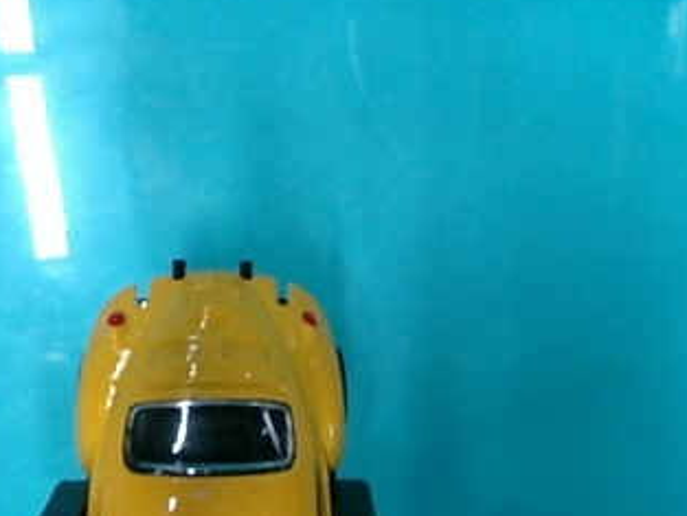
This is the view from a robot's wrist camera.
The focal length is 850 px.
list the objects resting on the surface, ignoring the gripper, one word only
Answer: Car
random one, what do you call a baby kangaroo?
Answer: A joey
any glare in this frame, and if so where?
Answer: Yes, there are bright white reflections along the upper left edge.
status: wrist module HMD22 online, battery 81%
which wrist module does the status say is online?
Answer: HMD22
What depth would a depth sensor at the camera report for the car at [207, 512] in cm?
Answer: 13.0 centimeters
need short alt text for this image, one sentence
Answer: A yellow toy car seen from above on a shiny blue surface.
